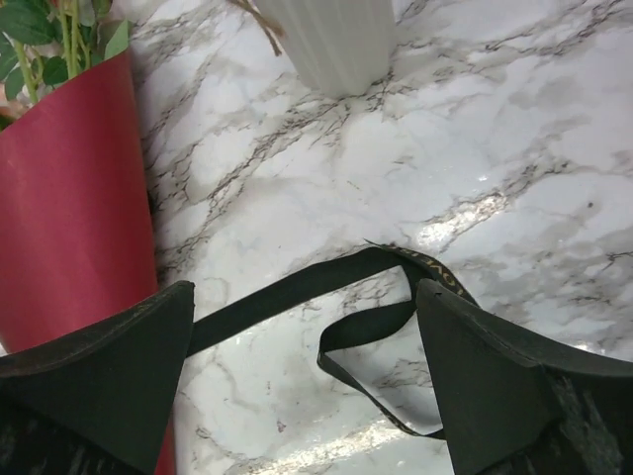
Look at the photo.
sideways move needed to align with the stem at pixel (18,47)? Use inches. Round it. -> I'd say 10 inches left.
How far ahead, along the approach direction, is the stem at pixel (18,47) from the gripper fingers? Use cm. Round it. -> Around 27 centimeters forward.
